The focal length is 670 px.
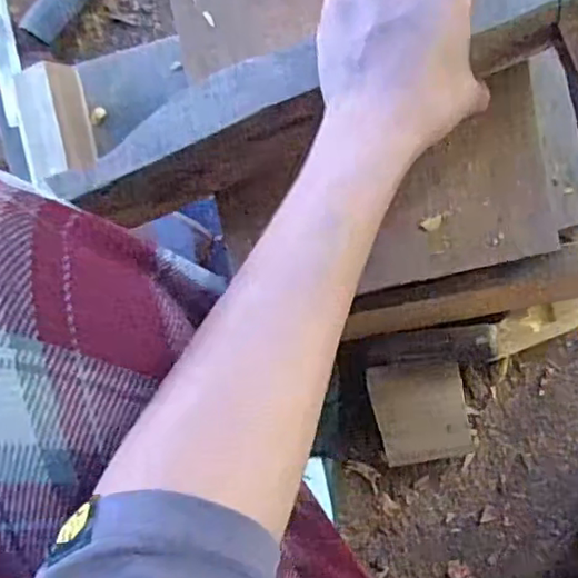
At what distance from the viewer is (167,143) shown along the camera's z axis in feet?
1.29

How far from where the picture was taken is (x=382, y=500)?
67.0 cm

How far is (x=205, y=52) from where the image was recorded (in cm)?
48.2

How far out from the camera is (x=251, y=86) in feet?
1.27

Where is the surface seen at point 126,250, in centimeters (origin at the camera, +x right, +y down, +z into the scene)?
(-7.0, -1.5, 32.3)

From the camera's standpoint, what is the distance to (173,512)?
23.7cm

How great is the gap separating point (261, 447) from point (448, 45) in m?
0.22

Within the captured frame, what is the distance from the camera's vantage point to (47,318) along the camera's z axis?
27.9 cm

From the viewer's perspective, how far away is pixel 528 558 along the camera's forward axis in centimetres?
63.6

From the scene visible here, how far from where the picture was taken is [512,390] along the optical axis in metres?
0.65

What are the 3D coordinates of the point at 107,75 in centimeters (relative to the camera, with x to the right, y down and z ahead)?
(-13.6, -16.4, 58.4)

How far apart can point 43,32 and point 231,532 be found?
59.5 cm

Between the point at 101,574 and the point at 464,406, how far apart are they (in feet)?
1.62

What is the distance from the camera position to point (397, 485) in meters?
0.67

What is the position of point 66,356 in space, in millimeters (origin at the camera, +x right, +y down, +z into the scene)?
(-84, 29, 280)
